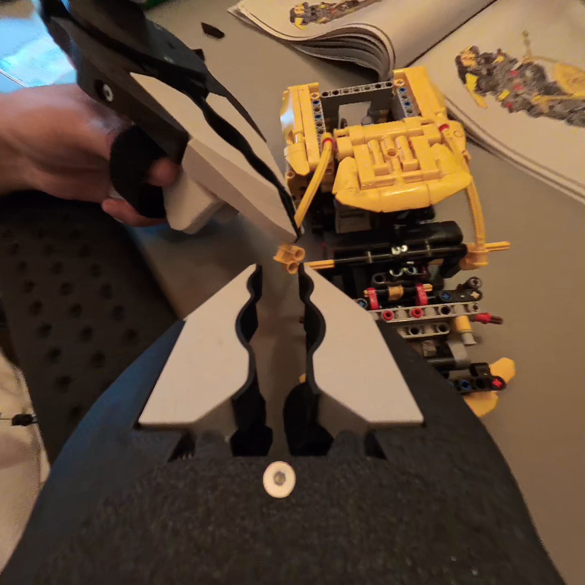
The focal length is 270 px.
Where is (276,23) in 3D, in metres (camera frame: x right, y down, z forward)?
(-0.021, -0.328, 0.329)

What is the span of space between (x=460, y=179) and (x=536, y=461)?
0.507 feet

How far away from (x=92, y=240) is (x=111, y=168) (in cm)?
10.0

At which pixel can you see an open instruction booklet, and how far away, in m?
(362, 21), 0.249 m

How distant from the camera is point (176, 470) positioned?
5.0cm

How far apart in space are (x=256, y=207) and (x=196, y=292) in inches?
3.93

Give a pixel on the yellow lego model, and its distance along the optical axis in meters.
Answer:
[393, 169], 0.149 meters

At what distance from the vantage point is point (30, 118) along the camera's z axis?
14.9 centimetres

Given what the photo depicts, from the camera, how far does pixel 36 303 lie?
182mm

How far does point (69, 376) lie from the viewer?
0.526 ft

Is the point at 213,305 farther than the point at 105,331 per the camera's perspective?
No

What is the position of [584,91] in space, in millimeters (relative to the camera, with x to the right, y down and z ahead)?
(252, -174, 242)

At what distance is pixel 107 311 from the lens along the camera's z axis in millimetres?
177

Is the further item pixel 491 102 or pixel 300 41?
pixel 300 41

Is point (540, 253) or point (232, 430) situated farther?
point (540, 253)

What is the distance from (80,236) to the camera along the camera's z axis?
0.668ft

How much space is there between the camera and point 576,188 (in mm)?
208

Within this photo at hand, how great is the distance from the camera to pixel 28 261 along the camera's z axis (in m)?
0.196
